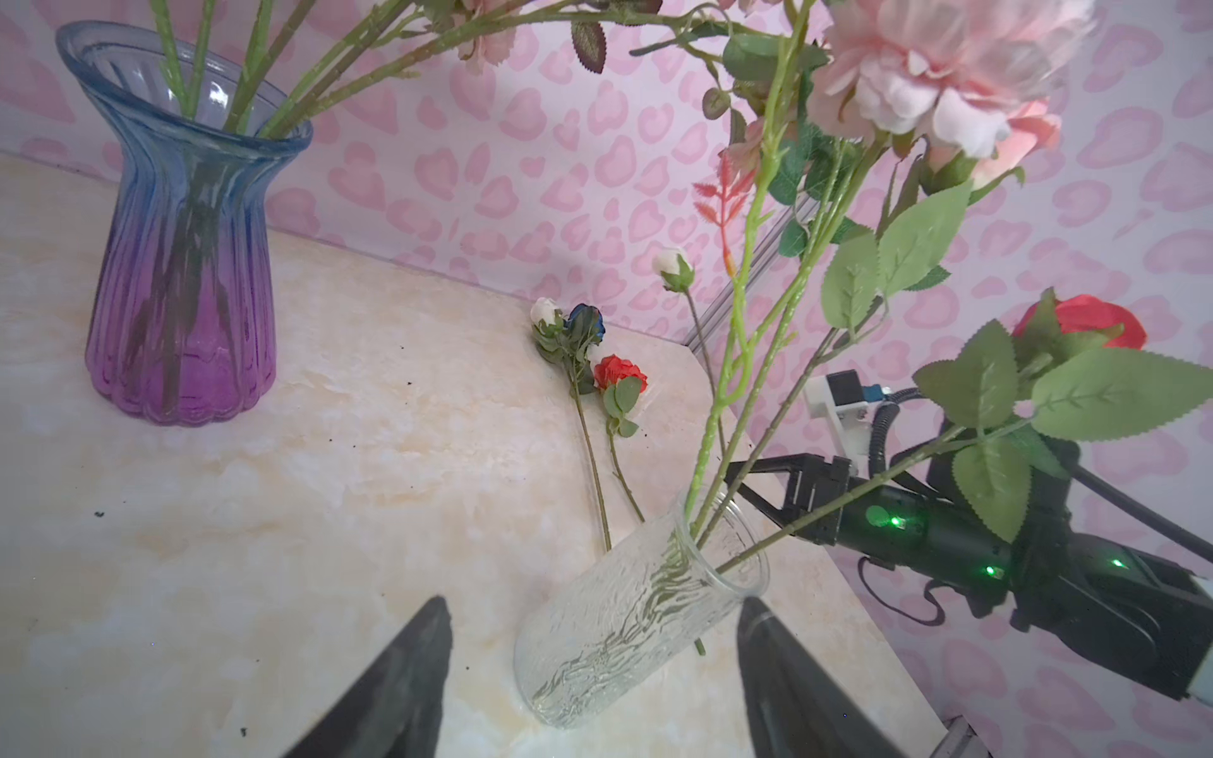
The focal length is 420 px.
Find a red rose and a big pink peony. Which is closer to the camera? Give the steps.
Red rose: at (613, 369), depth ≈ 62.7 cm
Big pink peony: at (937, 67), depth ≈ 13.2 cm
Comparison: 13.2 < 62.7
Closer to the camera: big pink peony
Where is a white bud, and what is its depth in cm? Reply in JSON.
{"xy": [545, 306], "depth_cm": 64.5}
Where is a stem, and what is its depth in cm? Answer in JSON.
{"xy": [949, 435], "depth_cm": 22.6}
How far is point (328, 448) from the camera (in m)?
0.365
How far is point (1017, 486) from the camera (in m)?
0.224
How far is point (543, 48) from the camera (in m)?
0.524
